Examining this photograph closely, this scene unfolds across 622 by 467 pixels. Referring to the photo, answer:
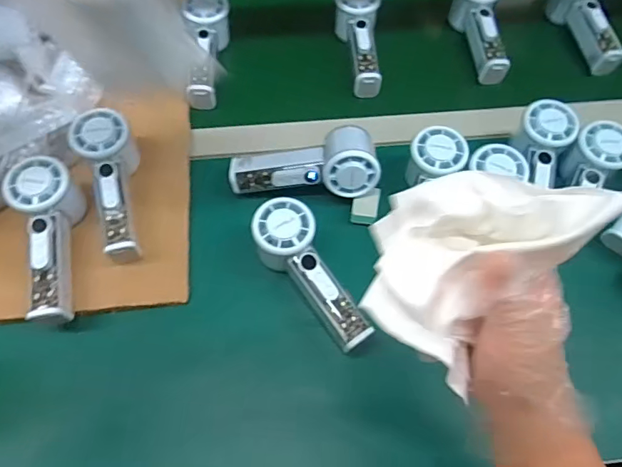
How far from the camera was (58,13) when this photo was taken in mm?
643

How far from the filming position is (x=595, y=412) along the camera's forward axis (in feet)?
1.67

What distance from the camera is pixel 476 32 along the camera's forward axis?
604 millimetres

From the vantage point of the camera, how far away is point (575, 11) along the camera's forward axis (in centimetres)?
62.3

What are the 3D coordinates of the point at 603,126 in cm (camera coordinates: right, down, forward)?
(30.1, -11.0, 48.7)

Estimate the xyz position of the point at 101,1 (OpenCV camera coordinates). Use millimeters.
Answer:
(-289, -320, 658)

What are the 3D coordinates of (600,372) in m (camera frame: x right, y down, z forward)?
(0.301, 0.144, 0.496)

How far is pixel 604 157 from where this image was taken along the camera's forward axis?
1.561ft

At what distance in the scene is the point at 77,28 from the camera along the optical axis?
0.66m

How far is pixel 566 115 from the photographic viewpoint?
0.49 meters

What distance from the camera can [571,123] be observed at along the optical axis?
49.2 cm

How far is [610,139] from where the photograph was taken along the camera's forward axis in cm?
48.2
